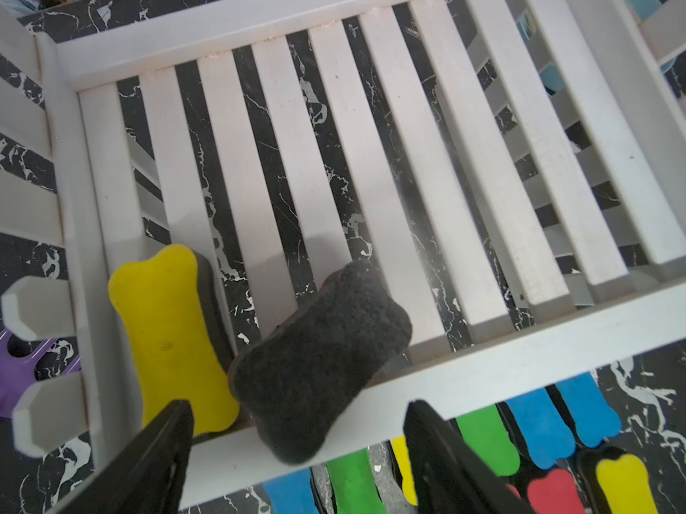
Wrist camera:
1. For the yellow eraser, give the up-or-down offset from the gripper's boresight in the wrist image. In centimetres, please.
up: 0.7
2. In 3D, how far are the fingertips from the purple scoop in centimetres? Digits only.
29.4
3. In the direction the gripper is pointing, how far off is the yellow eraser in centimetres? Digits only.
2.5
